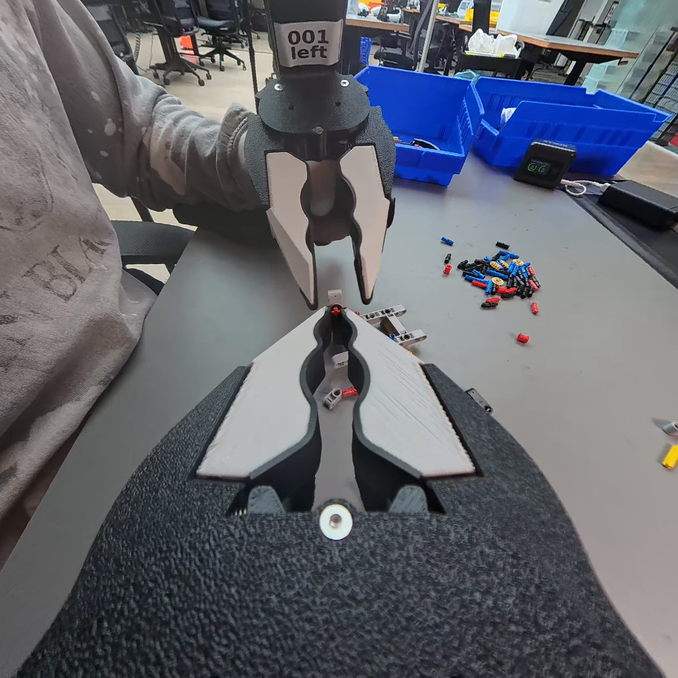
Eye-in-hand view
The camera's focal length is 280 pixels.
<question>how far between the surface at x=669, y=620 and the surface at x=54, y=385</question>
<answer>374 mm</answer>
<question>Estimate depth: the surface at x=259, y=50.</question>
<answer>4332 mm</answer>
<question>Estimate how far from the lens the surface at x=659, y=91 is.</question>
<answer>3595 mm</answer>
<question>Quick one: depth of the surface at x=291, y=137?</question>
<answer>181 mm</answer>
